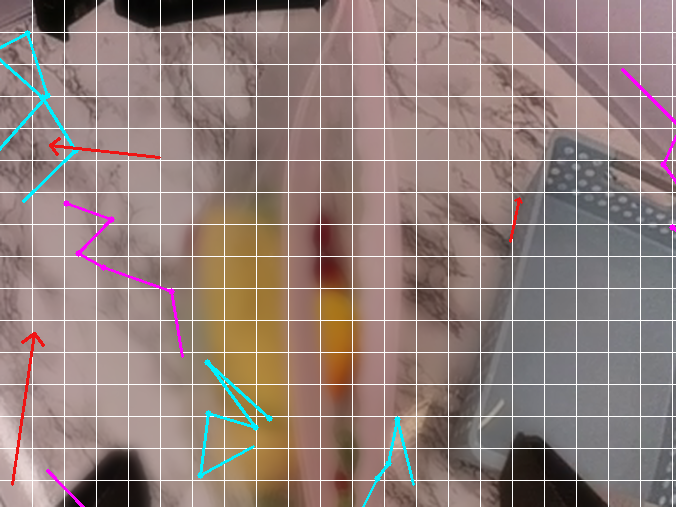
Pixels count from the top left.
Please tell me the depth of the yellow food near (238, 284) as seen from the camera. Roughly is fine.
Estimated at 26 centimeters.

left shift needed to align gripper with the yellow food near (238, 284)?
yes

